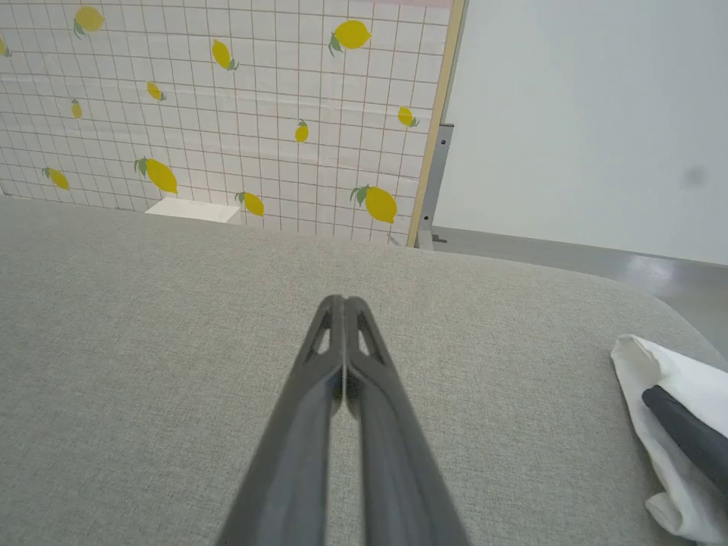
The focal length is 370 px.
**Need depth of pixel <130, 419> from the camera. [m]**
Approximately 0.222 m.

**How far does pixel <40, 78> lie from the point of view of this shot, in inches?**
Approximately 33.0 in.

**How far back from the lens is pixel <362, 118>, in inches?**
Approximately 32.7 in.

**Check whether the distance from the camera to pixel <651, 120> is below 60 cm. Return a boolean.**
False

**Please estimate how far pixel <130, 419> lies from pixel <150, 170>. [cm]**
Approximately 92.7 cm.

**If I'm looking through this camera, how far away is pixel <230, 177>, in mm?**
Approximately 943 mm.

